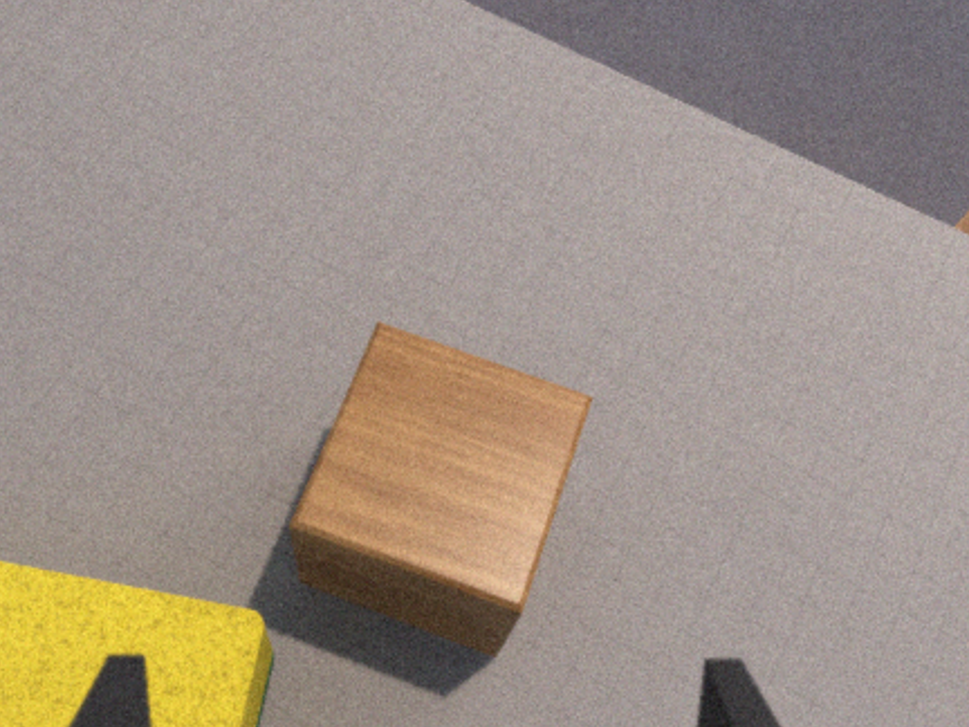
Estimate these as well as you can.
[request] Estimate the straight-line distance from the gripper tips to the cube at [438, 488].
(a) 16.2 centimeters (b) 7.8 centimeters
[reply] b
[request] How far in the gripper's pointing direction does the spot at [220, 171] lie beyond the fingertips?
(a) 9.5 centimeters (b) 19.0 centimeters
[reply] b
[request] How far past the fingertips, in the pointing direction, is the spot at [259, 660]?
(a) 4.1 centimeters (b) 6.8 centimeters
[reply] b
